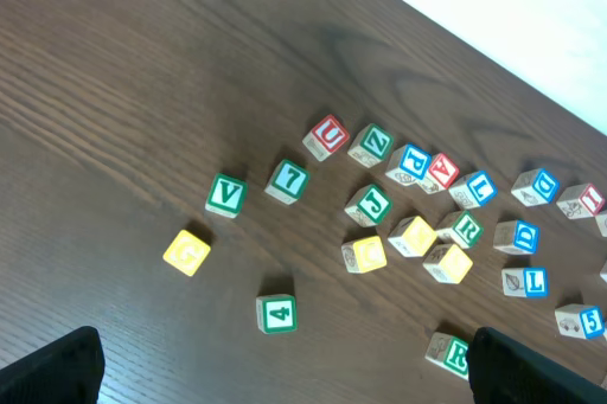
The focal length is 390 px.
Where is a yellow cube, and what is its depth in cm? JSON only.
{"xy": [186, 254], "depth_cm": 33.1}
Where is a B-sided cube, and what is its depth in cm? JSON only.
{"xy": [579, 318], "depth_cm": 42.3}
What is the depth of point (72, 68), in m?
0.359
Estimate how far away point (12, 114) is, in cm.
34.1
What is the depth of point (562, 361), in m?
0.445
